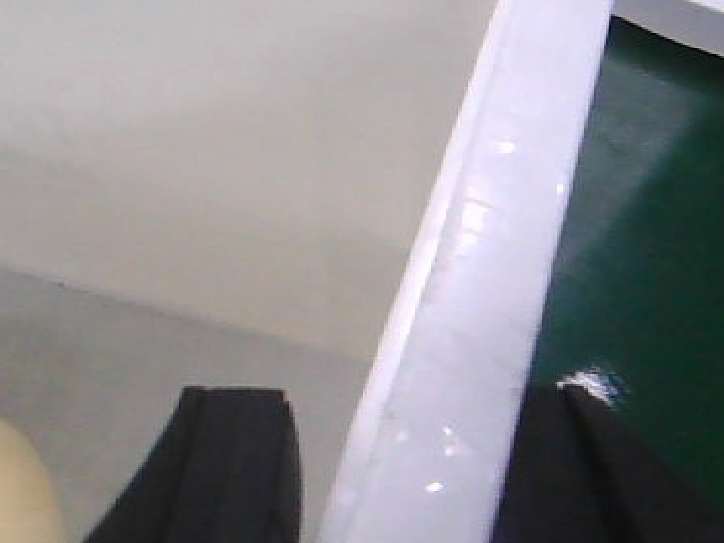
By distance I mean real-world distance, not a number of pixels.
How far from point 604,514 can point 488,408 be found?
0.015 m

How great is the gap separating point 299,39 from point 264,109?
0.113 feet

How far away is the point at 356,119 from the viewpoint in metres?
0.221

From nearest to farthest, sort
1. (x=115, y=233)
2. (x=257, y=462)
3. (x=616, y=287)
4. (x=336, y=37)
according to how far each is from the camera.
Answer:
(x=257, y=462), (x=336, y=37), (x=115, y=233), (x=616, y=287)

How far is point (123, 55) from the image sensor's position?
224 mm

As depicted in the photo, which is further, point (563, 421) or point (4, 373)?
point (4, 373)

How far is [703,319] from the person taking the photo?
0.402m

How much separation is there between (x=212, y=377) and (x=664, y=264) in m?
0.201

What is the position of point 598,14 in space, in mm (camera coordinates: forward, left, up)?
(122, -31, 33)

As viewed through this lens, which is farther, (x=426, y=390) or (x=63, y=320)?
(x=63, y=320)

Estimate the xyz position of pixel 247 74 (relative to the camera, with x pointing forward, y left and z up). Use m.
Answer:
(0.217, 0.026, 0.045)

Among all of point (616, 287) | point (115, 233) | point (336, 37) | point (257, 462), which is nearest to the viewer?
point (257, 462)

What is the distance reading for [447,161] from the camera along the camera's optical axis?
11.6 cm

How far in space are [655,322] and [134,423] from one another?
212 mm

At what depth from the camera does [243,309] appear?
1.080ft

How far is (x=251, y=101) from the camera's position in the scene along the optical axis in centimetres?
22.8

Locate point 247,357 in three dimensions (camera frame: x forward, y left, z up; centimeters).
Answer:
(34.1, 4.0, -3.0)

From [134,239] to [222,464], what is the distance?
0.235 metres

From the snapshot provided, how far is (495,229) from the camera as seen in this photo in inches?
4.31

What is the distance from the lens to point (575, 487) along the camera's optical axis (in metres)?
0.090

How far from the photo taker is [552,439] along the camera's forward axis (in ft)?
0.315

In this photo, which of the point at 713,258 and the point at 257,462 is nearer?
the point at 257,462
